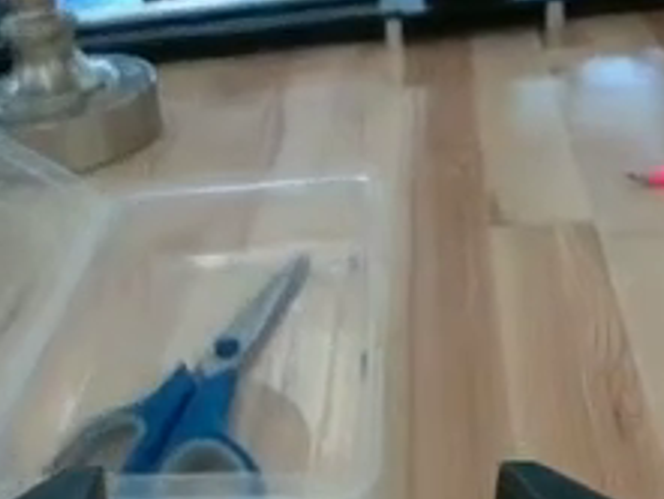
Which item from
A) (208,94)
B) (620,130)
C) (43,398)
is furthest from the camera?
(208,94)

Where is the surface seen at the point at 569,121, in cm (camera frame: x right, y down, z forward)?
(12.4, -6.6, 54.6)

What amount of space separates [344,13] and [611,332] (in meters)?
0.42

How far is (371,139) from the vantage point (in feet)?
1.84

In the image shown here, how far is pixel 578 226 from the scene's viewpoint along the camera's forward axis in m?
0.44

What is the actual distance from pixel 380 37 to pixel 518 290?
35.9 cm

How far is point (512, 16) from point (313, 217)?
296mm

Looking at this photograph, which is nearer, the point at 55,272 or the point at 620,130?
the point at 55,272

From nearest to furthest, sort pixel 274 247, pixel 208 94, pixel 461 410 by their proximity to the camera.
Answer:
pixel 461 410
pixel 274 247
pixel 208 94

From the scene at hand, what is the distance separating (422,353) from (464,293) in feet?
0.15

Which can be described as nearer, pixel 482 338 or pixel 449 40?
pixel 482 338

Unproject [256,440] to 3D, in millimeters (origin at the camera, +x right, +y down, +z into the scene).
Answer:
(-27, 67, 334)

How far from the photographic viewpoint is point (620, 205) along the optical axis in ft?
1.50

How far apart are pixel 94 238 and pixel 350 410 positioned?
0.20 metres

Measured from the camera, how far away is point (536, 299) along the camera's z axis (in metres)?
0.40

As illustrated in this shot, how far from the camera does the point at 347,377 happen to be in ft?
1.19

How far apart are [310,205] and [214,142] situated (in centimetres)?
11.6

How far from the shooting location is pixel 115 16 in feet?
2.61

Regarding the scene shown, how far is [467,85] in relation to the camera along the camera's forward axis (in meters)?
0.61

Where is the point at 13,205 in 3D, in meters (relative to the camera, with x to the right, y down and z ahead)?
(-0.181, -0.025, 0.539)

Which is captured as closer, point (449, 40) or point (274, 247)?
point (274, 247)

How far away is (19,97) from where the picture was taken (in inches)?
23.08

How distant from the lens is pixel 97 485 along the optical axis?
9.7cm
